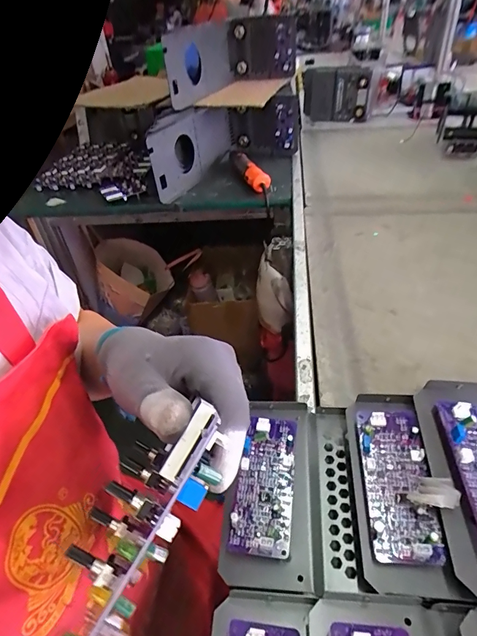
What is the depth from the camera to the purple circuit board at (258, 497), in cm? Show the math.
Edge pixels: (269, 418), (257, 557)
True size parallel to the image plane ≈ 11.7 cm
Apparent size = √((269 - 257)² + (557 - 418)²) = 140 px
Focal length ≈ 400 px
Depth = focal length × true size / apparent size = 400 × 11.7 / 140 = 33.4 cm
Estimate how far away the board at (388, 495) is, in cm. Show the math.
Edge pixels: (389, 408), (410, 565)
True size parallel to the image plane ≈ 12.2 cm
Apparent size = √((410 - 389)² + (565 - 408)²) = 158 px
Depth = focal length × true size / apparent size = 400 × 12.2 / 158 = 30.9 cm
